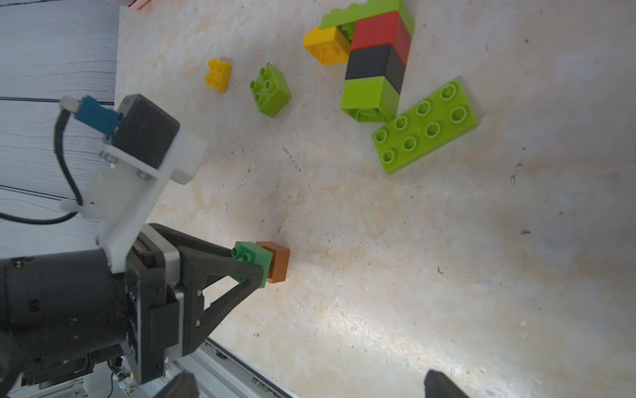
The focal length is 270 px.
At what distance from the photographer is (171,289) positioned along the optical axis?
15.0 cm

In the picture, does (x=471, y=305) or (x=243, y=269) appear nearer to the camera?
(x=471, y=305)

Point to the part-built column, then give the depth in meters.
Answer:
[378,57], 0.190 meters

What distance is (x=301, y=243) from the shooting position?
0.25 metres

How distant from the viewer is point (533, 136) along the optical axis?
16.0cm

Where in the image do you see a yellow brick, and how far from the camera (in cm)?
(325, 44), 22.7 cm

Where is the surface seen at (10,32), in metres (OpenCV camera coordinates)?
(-0.578, -0.290, 0.517)

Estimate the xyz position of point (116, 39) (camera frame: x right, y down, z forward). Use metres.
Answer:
(-0.459, -0.335, 0.629)

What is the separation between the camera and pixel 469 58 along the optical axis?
0.608 feet

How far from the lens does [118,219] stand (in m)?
0.15

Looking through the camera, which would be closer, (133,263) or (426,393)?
(426,393)

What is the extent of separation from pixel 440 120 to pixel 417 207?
0.06 m

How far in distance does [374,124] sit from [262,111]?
0.12m

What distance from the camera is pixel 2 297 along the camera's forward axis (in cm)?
11.1

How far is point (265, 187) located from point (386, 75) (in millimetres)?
158

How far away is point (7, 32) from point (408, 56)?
74.2 cm

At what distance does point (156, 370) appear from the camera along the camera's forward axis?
13.7cm

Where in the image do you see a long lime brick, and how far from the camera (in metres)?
(425,126), 0.183 metres

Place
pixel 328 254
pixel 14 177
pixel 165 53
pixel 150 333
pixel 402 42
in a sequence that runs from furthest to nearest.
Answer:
pixel 14 177 > pixel 165 53 > pixel 328 254 > pixel 402 42 > pixel 150 333

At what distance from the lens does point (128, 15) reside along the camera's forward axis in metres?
0.55

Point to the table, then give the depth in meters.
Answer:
[513,263], 0.158 meters
